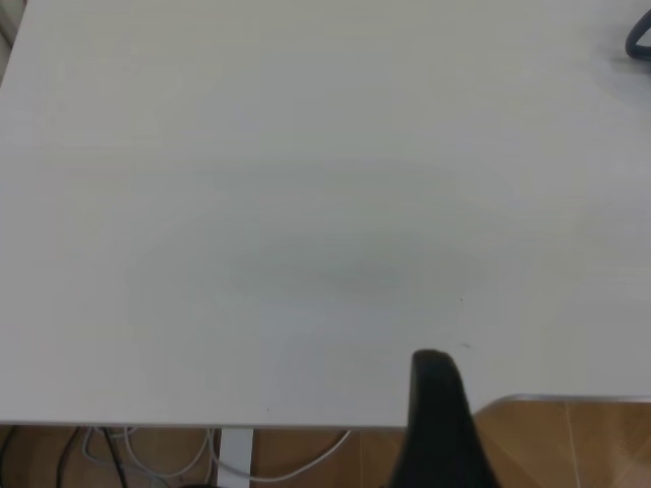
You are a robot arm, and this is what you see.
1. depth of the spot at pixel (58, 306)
It's roughly 19.3 inches from the lens.
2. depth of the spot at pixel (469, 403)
It's roughly 17.8 inches from the lens.
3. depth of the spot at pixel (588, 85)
It's roughly 22.6 inches from the lens.
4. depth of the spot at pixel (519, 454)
It's roughly 49.9 inches from the lens.
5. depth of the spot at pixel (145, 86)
It's roughly 22.9 inches from the lens.
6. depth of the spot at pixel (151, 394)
It's roughly 18.1 inches from the lens.
